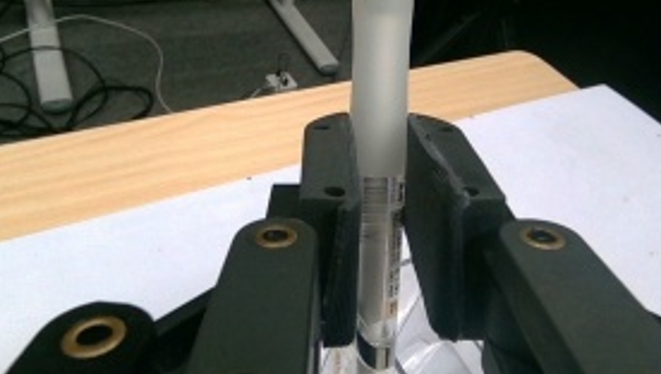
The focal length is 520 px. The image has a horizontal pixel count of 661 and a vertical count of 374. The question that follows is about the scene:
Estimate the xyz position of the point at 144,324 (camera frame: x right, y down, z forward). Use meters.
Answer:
(-0.022, 0.017, 0.064)

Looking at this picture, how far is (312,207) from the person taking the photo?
0.081 meters

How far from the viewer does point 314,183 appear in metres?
0.085

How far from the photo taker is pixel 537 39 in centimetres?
118.2

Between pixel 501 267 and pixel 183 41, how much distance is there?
1.564 metres

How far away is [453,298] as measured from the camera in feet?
0.272

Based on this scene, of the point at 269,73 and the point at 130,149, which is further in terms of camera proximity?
the point at 269,73

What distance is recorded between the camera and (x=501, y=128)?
434 millimetres

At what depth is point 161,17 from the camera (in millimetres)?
1574

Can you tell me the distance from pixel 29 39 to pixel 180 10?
1.475 ft

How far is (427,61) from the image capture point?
1424 millimetres

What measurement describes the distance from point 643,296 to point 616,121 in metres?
0.204

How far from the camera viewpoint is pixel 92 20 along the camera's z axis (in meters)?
1.494

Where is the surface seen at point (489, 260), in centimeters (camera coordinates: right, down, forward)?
(2.4, 1.1, 7.7)

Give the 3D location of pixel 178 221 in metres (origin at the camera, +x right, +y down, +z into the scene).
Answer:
(-0.090, 0.020, 0.313)

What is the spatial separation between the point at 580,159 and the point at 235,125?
284 millimetres

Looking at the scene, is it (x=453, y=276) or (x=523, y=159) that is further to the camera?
(x=523, y=159)

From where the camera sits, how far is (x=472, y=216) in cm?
7.9

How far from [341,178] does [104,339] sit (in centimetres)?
4.1

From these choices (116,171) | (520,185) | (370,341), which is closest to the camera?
(370,341)

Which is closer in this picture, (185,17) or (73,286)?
(73,286)

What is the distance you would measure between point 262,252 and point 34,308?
24.0cm

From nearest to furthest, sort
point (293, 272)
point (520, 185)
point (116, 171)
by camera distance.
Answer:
point (293, 272), point (116, 171), point (520, 185)
